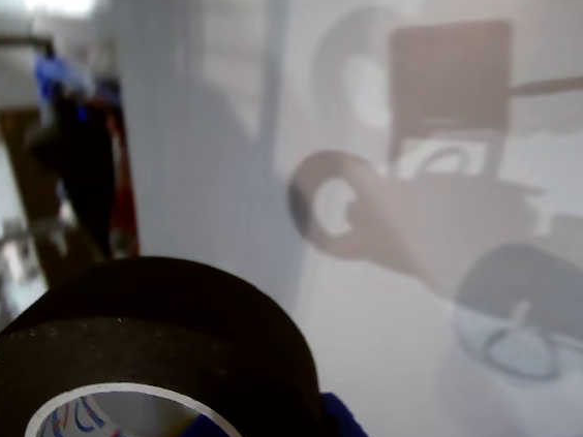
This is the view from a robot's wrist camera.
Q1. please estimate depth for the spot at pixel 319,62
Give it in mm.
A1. 240

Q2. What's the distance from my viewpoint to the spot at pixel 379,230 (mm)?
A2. 258

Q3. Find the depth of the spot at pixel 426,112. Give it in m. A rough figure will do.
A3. 0.20

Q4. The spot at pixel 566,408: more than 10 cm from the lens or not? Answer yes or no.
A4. yes

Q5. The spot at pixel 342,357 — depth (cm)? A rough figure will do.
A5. 35

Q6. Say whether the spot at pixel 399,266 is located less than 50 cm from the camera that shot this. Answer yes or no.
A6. yes

